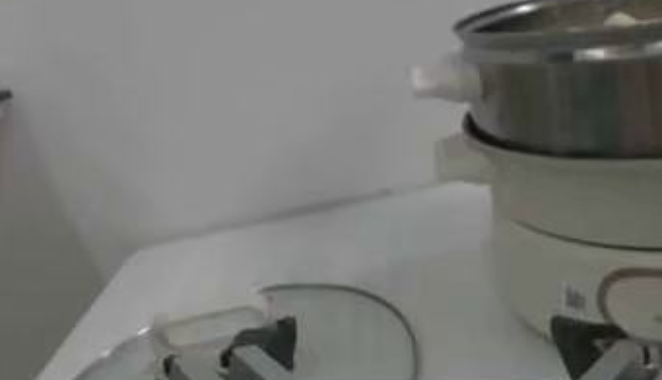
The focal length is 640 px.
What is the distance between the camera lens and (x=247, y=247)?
752mm

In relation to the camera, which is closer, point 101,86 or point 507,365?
point 507,365

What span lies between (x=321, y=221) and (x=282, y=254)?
0.086 meters

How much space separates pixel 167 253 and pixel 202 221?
62 millimetres

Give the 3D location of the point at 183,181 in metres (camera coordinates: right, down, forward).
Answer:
(-0.181, -0.011, 0.814)

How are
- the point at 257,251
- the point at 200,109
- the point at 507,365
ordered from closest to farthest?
the point at 507,365 < the point at 257,251 < the point at 200,109

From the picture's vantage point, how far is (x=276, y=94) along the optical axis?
777mm

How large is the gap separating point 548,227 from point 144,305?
436 mm

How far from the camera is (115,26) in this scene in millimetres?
757

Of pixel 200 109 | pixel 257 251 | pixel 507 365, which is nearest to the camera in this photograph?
pixel 507 365

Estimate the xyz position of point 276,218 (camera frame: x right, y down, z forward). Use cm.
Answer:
(-6.7, 3.5, 82.2)

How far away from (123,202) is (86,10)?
233 mm

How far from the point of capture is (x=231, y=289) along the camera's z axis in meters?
0.652

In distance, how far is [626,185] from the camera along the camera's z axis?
335mm

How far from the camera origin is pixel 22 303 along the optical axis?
87.4 centimetres

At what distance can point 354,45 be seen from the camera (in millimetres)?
756

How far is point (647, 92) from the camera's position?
1.028 feet

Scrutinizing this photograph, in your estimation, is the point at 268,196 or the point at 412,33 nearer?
the point at 412,33

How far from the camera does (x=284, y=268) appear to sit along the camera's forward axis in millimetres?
668

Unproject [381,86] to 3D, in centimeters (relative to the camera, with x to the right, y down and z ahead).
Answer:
(6.2, -12.5, 76.9)

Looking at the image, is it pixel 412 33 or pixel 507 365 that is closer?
pixel 507 365

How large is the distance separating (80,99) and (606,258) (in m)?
0.641

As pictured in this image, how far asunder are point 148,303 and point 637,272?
48.4cm
